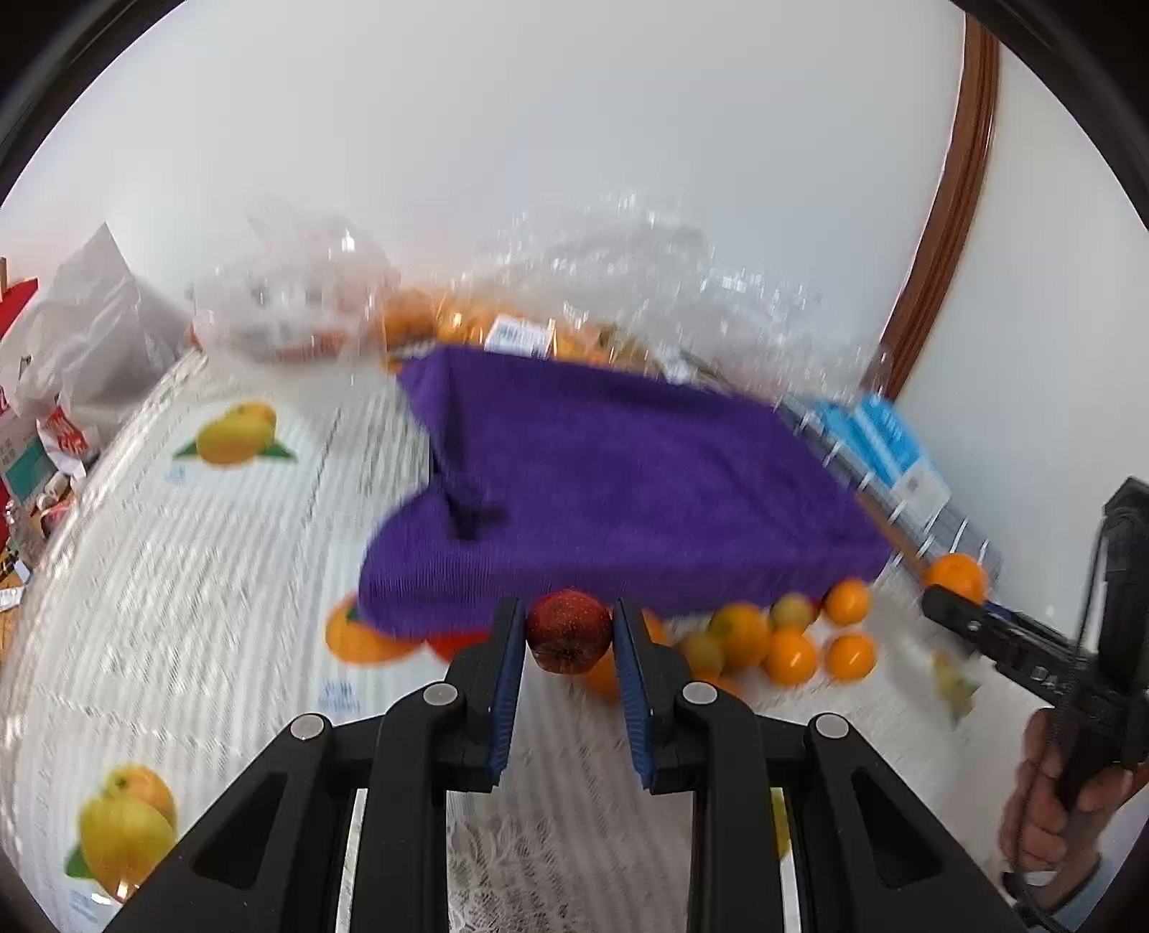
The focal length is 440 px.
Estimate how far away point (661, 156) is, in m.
0.377
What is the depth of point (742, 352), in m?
0.498
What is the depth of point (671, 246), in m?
0.441
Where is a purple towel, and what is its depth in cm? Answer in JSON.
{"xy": [608, 484], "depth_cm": 28.5}
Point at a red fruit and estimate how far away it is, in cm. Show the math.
Location: (568, 623)
Endpoints: (569, 589), (569, 674)
Apparent size = 674 - 589 = 85 px
Actual size: about 2.4 cm
Depth = focal length * actual size / apparent size = 440 * 2.4 / 85 = 12.4 cm
